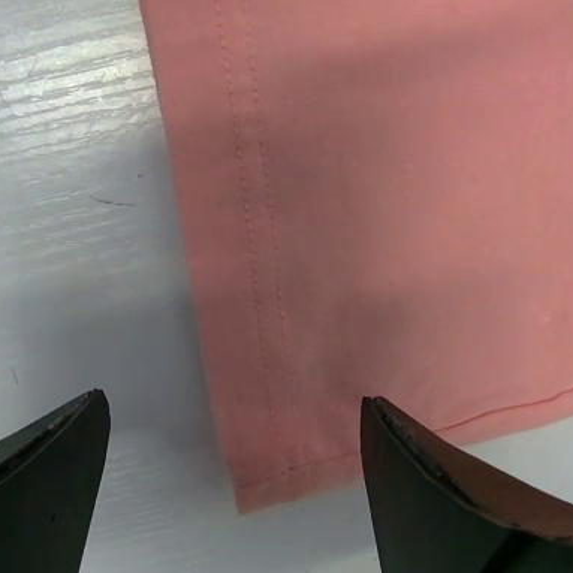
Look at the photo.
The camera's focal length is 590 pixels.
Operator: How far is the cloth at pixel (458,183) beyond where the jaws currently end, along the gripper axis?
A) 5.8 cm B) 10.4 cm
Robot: A
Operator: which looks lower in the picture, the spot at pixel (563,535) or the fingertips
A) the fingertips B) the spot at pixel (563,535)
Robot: B
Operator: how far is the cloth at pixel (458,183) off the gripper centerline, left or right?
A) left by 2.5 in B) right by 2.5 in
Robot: B
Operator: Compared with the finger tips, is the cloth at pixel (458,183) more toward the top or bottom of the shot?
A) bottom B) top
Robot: B
